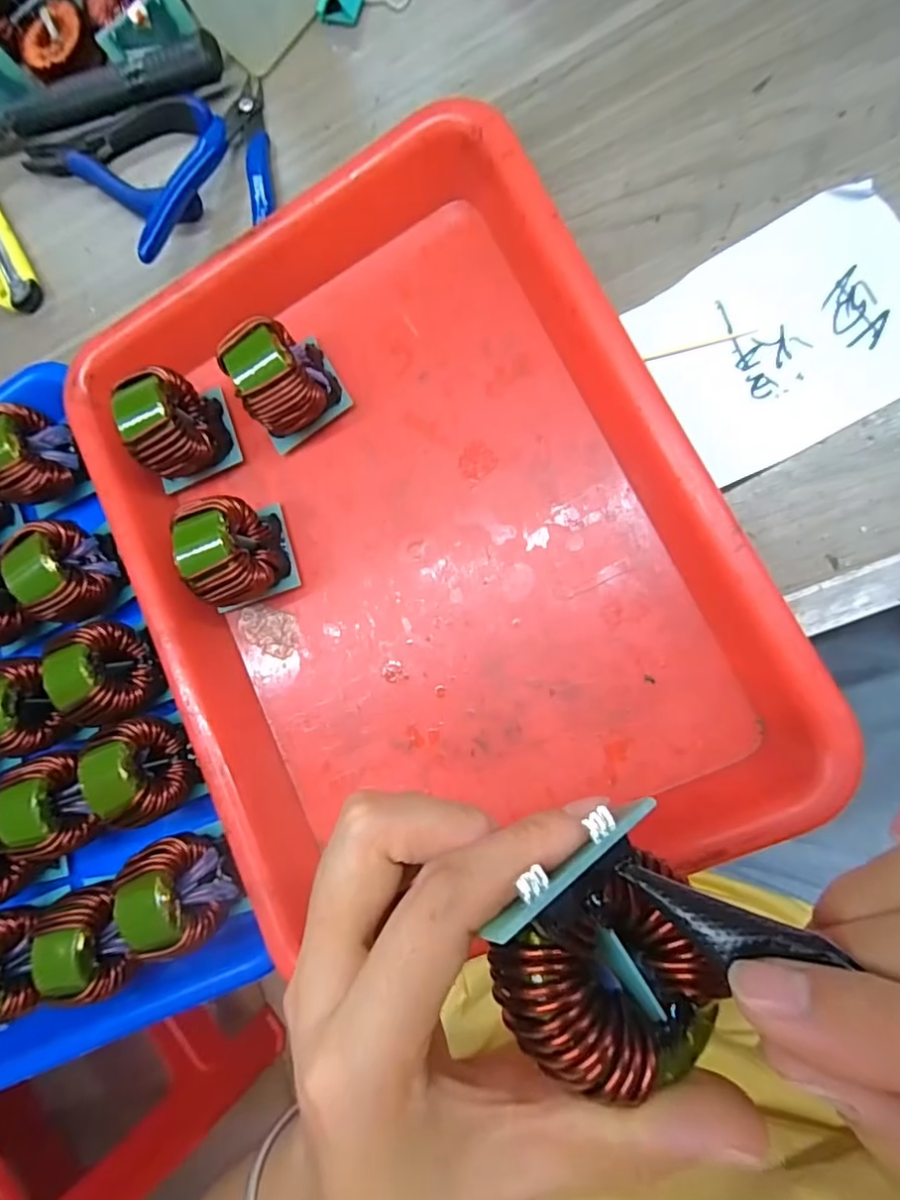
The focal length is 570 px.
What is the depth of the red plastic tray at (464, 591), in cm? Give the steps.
Endpoints: (325, 176), (724, 863)
True size ≈ 36.4 cm
Size in the image = √((724 − 325)² + (863 − 176)²) = 794 px
Depth = focal length × true size ÷ size in the image = 570 × 36.4 ÷ 794 = 26.1 cm
